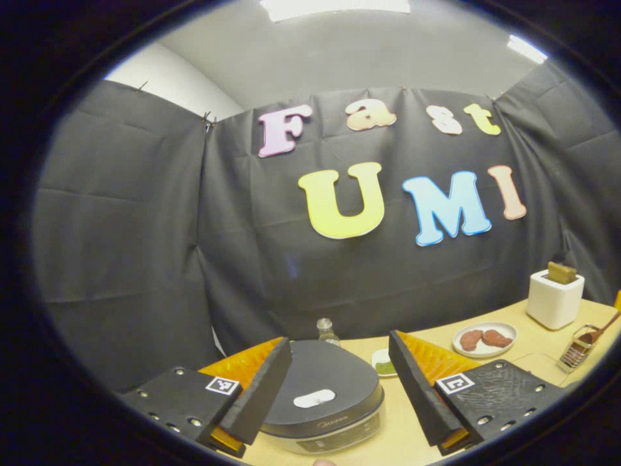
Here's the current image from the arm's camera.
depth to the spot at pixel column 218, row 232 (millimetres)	900
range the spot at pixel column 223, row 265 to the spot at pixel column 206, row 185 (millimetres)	479
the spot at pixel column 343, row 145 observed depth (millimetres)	880
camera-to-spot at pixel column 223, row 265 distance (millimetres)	869
